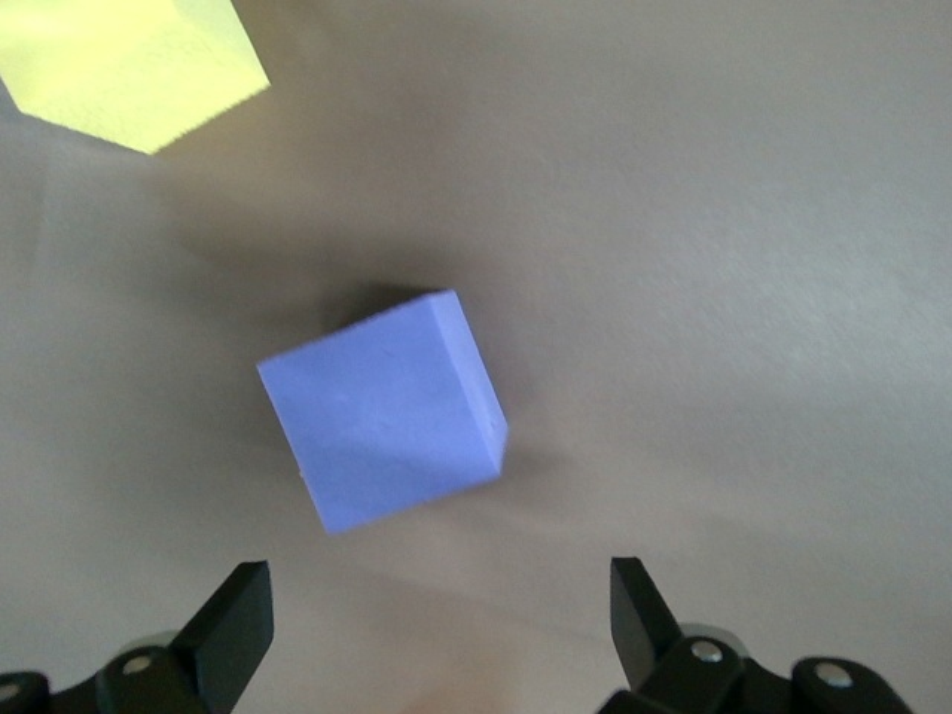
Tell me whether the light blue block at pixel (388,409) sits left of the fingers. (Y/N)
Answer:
Y
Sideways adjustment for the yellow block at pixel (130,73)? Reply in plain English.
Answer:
The lateral shift required before the jaws line up with the yellow block at pixel (130,73) is 4.0 inches left.
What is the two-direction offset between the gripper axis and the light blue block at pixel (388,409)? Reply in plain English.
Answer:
The in-plane displacement from the gripper axis to the light blue block at pixel (388,409) amounts to 0.6 inches left and 1.7 inches up.
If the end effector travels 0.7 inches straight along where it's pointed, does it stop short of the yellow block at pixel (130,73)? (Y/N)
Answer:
Y
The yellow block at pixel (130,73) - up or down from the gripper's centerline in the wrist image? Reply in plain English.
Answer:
To line up on the yellow block at pixel (130,73), the camera view shows the gripper should go up.
